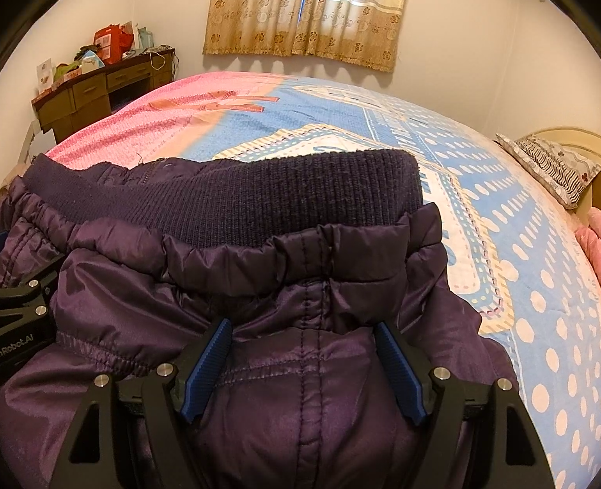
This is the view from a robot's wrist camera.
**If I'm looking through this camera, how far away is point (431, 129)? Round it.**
It's 55 centimetres away.

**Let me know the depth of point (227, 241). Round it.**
It's about 11 centimetres away.

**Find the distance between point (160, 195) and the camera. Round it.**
It's roughly 12 centimetres from the lens.

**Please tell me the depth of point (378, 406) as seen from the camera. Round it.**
Close to 7 centimetres.

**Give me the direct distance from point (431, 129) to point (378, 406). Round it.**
I get 70 centimetres.

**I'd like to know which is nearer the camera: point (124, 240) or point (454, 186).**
Point (124, 240) is closer.

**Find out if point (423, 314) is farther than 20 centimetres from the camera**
No.

